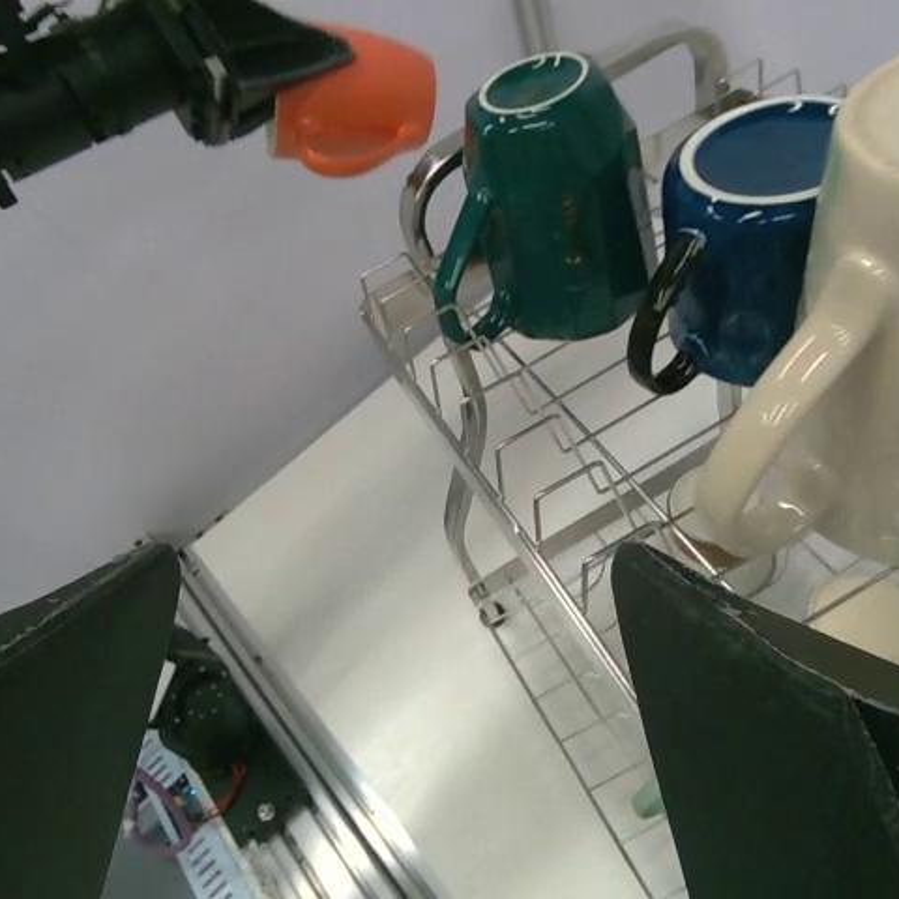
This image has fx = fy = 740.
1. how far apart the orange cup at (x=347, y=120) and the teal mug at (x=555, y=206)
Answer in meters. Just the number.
0.20
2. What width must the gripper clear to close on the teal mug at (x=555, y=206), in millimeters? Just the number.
80
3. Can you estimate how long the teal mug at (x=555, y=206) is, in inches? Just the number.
5
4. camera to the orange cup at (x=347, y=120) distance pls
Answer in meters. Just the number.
0.45
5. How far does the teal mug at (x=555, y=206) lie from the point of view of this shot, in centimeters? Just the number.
31
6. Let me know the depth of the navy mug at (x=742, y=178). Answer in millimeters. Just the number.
266
